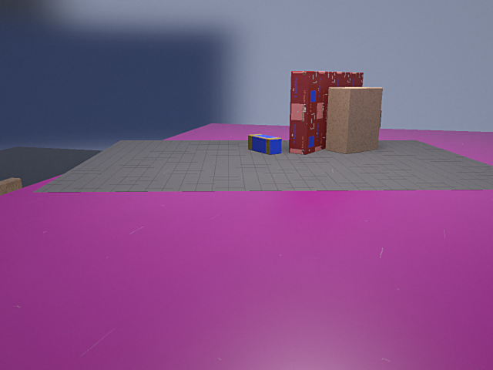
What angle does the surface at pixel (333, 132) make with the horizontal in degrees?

90 degrees

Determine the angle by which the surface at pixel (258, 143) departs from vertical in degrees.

0 degrees

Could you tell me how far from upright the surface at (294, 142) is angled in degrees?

0 degrees

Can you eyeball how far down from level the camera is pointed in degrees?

14 degrees

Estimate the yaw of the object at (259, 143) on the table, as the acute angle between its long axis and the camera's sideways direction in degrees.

56 degrees

